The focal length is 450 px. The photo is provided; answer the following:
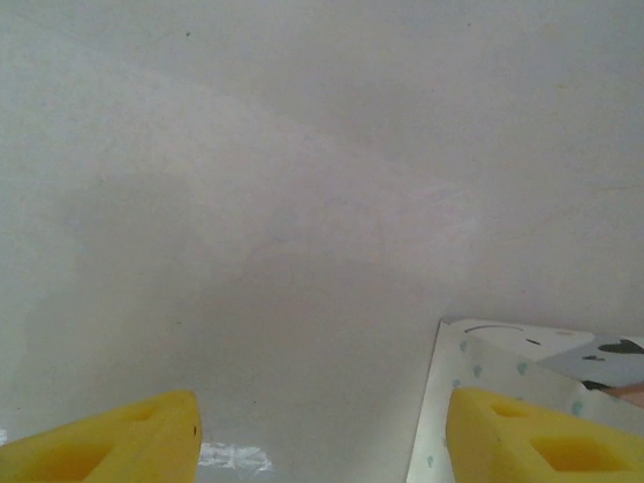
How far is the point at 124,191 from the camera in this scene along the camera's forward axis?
0.115m

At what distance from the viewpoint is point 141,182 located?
0.383ft

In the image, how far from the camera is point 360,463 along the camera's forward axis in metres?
0.146

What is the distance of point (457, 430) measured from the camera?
8.7 centimetres

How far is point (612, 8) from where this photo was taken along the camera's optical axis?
18.0cm

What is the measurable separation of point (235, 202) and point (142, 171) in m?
0.026

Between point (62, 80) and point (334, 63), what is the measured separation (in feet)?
0.241

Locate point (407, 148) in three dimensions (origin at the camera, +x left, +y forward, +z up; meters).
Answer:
(-0.027, 0.147, 0.030)

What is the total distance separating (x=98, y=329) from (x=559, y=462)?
0.105 m

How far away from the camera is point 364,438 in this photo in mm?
146

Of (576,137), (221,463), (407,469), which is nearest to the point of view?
(221,463)

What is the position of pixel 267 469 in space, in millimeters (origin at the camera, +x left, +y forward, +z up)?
(16, 134, -68)

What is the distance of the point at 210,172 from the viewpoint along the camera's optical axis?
0.405 feet

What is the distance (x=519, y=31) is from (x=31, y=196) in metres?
0.164

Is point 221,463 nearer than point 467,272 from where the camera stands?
Yes

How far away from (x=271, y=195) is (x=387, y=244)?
0.041 meters

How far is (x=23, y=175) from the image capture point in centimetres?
10.7

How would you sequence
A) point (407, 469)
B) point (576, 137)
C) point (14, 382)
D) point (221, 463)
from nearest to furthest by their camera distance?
point (14, 382)
point (221, 463)
point (407, 469)
point (576, 137)

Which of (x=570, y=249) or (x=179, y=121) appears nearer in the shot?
(x=179, y=121)

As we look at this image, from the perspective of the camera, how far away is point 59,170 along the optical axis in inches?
4.31

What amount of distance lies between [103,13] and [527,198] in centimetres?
14.8

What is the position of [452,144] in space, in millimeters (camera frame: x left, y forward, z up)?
(-44, 154, 33)
